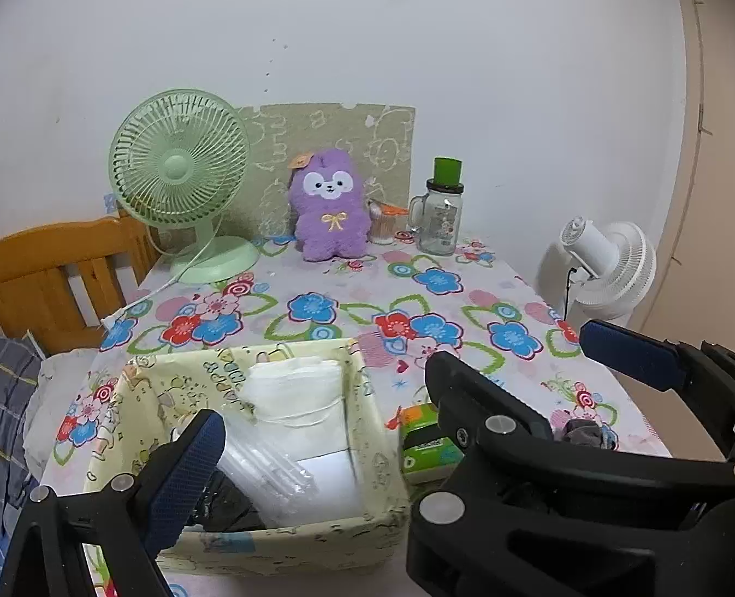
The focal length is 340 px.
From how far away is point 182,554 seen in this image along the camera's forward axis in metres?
0.12

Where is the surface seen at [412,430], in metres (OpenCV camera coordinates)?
(0.040, 0.116, 0.278)

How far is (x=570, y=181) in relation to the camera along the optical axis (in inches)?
30.77

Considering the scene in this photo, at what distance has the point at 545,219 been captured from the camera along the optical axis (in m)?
0.83

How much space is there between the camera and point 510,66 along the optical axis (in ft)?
1.95

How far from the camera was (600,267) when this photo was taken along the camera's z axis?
28.16 inches

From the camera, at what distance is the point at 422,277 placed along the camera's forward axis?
57.2 centimetres

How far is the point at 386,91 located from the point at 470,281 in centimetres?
42.0

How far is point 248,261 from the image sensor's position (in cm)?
58.5

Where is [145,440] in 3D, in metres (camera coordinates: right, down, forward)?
(-0.181, 0.114, 0.213)

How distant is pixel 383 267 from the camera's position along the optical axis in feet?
1.95

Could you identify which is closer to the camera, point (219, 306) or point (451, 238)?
point (219, 306)

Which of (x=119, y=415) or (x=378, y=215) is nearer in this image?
(x=119, y=415)

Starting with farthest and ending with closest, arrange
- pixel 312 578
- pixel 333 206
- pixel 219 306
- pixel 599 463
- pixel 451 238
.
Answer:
pixel 451 238, pixel 333 206, pixel 219 306, pixel 312 578, pixel 599 463

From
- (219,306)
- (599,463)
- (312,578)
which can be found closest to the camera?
(599,463)

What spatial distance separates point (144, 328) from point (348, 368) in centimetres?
35.3

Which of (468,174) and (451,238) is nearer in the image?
(451,238)

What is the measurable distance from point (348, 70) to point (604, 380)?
2.276ft

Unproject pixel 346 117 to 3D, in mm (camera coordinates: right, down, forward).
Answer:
(-39, -369, 613)

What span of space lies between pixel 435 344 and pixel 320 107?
505 mm

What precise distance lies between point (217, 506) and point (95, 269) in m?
0.70

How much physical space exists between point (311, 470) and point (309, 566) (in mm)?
95

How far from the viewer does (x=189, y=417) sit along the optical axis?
0.25m
